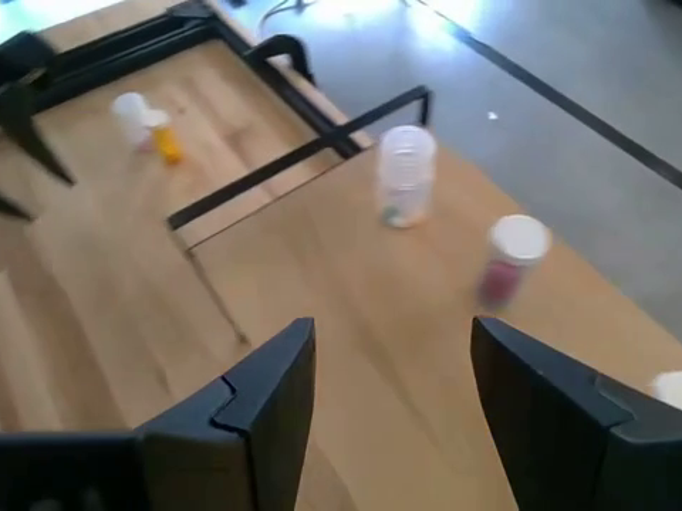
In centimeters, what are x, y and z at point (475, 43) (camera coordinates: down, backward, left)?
(-95.1, -203.0, -60.2)

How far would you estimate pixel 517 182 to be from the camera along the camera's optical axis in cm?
160.4

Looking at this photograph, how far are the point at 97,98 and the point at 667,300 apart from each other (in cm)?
152.8

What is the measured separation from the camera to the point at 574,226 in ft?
4.902

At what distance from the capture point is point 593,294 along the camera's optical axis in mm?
272

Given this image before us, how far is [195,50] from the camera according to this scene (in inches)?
26.05

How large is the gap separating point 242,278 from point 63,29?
25.12 inches

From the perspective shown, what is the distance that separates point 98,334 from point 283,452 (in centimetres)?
42.3

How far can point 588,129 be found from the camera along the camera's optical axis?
1.721 meters

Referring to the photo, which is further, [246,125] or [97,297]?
[246,125]

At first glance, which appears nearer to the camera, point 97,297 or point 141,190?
point 97,297

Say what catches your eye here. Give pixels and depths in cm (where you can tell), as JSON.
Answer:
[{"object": "clear bottle", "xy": [404, 173]}, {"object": "pink bottle", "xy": [512, 257], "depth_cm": 22.1}]

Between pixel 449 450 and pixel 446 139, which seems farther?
pixel 446 139

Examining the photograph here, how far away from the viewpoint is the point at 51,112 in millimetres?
603

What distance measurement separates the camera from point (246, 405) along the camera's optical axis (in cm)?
6.5

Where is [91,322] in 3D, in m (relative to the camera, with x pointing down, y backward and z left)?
(0.064, -0.442, 0.236)

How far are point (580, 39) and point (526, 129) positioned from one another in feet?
2.201

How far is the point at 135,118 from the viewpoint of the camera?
1.686 feet
